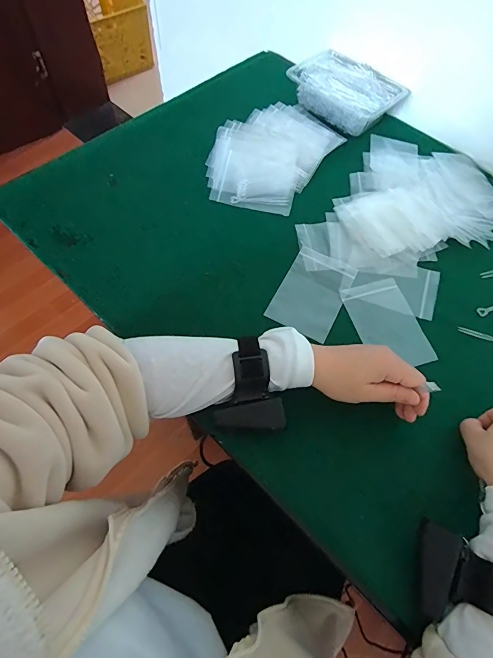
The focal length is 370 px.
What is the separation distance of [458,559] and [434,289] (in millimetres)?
305

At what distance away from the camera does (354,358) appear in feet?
1.216

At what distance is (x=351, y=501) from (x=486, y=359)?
0.240 m

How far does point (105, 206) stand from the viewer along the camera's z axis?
533mm

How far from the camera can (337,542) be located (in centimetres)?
36.5

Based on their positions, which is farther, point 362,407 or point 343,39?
point 343,39

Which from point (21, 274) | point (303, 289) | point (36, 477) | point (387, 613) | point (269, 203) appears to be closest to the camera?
point (36, 477)

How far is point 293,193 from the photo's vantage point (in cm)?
55.0

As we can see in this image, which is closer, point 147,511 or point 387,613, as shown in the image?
point 387,613

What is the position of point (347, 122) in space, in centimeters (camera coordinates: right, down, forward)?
(16.7, -34.2, 60.8)

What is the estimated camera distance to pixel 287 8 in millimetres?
850

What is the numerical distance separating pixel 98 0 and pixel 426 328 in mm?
2202

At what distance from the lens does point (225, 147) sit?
0.546 m

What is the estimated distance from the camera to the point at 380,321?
1.521 ft

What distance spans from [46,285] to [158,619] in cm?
128.4

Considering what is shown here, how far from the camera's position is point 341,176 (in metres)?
0.570

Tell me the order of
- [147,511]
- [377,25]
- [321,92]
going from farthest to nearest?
[377,25] > [321,92] > [147,511]

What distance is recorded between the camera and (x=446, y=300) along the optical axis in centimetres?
47.8

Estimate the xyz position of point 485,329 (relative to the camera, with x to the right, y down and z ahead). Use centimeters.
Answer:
(30.3, 0.0, 46.3)

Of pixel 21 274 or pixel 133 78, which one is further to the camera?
pixel 133 78

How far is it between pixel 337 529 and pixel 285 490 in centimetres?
6.3

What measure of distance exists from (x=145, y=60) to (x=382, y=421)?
2336mm

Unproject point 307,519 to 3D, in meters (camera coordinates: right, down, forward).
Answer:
(0.064, 0.199, 0.383)
